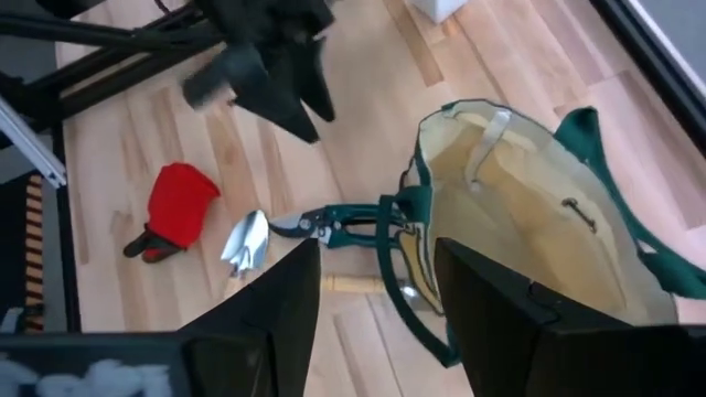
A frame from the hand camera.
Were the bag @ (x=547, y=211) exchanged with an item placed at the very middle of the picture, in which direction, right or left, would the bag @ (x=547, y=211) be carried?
left
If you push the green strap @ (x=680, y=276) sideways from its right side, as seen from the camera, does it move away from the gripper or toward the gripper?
toward the gripper
